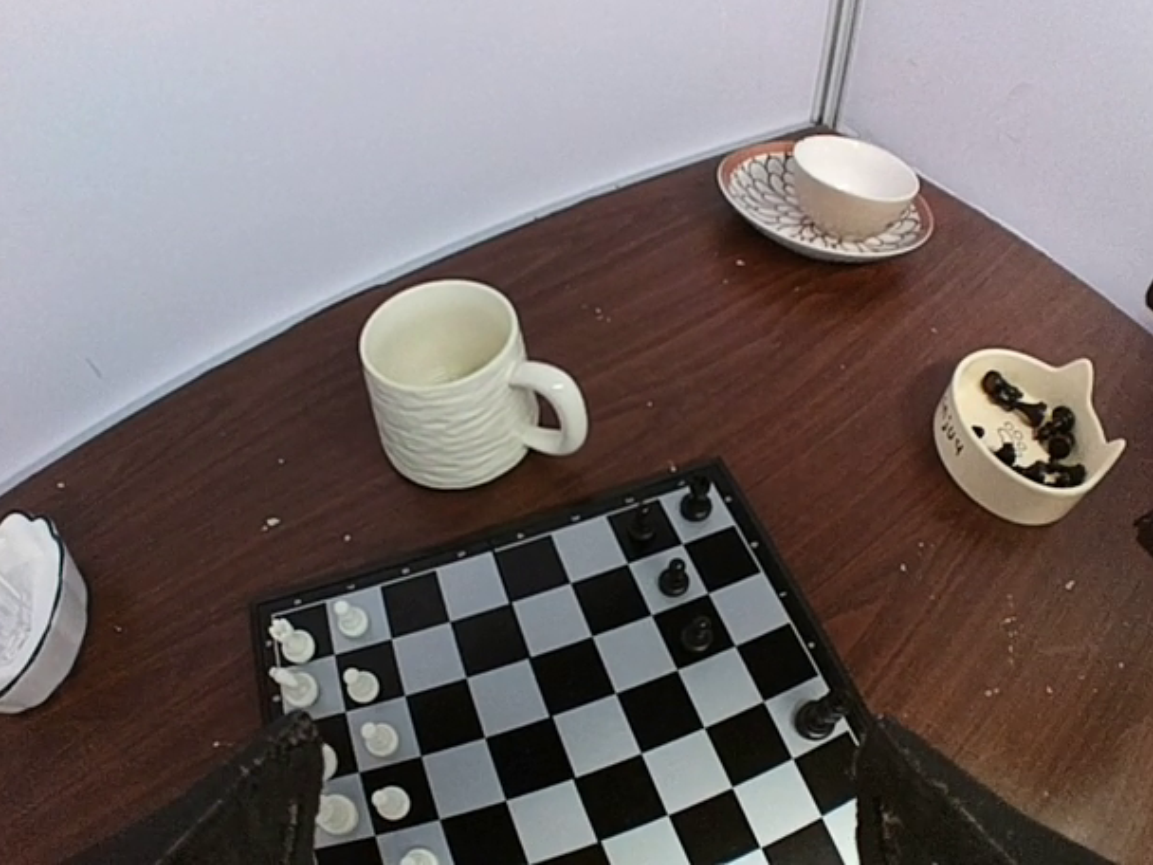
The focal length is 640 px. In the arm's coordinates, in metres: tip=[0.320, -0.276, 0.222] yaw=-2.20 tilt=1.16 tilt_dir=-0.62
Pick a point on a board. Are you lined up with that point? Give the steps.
Board: pixel (569, 736)
Going straight down, the gripper lands at: (600, 848)
Gap right in the image ~ -0.013 m
Gap up in the image ~ 0.052 m
Image right, in the arm's axes = (cos(yaw), sin(yaw)) = (cos(-2.20), sin(-2.20)) = (-0.589, -0.808)
Image up, in the arm's axes = (-sin(yaw), cos(yaw)) = (0.808, -0.589)
Move = gap right * image right + gap up * image up = -0.013 * (-0.589, -0.808) + 0.052 * (0.808, -0.589) = (0.050, -0.020) m
New position = tip + move = (0.320, -0.276) + (0.050, -0.020) = (0.370, -0.296) m
Distance to move = sqrt(0.050**2 + (-0.020)**2) = 0.054 m
Lined up (within 0.02 m)? 0.054 >= 0.02, so no
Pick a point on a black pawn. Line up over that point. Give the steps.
Black pawn: pixel (818, 717)
Going straight down, the gripper lands at: (600, 848)
Gap right in the image ~ 0.100 m
Gap up in the image ~ 0.053 m
Image right, in the arm's axes = (cos(yaw), sin(yaw)) = (cos(-2.20), sin(-2.20)) = (-0.589, -0.808)
Image up, in the arm's axes = (-sin(yaw), cos(yaw)) = (0.808, -0.589)
Move = gap right * image right + gap up * image up = 0.100 * (-0.589, -0.808) + 0.053 * (0.808, -0.589) = (-0.016, -0.112) m
New position = tip + move = (0.320, -0.276) + (-0.016, -0.112) = (0.304, -0.388) m
Distance to move = sqrt((-0.016)**2 + (-0.112)**2) = 0.113 m
Lined up before the move (within 0.02 m)? 0.113 >= 0.02, so no
